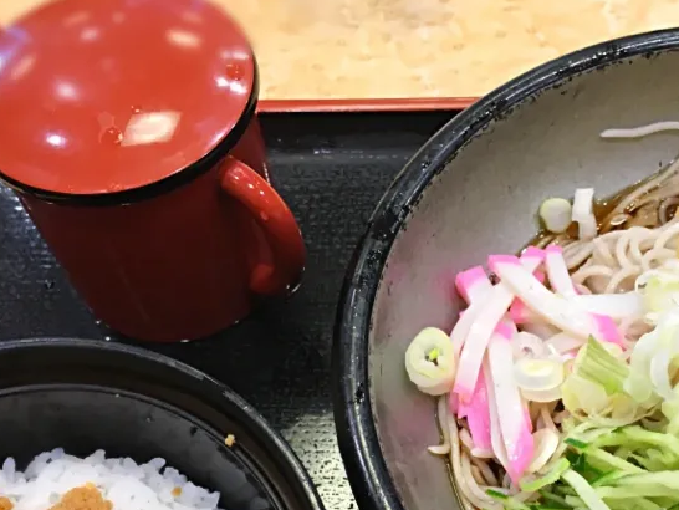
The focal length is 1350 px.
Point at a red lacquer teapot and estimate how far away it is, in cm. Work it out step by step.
Location: (133, 153)
Opposite edges: (31, 11), (248, 310)
Span in the image = sqrt((248 - 31)**2 + (310 - 11)**2) = 369 px
Actual span ~ 10.5 cm
Depth = focal length * actual span / span in the image = 1350 * 10.5 / 369 = 38.4 cm
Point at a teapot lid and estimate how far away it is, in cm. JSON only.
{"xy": [110, 88], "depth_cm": 37.8}
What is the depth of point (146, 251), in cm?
40.4
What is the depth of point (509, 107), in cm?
41.6
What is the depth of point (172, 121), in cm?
37.8
